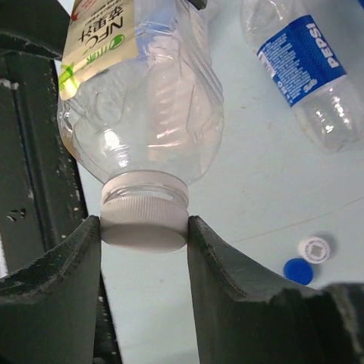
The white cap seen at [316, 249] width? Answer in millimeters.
I'd estimate 33 millimeters.
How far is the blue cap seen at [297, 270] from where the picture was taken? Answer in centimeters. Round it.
The blue cap seen at [297, 270] sits about 37 centimeters away.
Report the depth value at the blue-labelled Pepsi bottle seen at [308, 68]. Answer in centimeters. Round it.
Looks like 33 centimeters.
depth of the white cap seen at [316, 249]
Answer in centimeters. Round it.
Maybe 36 centimeters.
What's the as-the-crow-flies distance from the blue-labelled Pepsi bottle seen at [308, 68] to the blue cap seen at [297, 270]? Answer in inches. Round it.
Straight line: 9 inches.
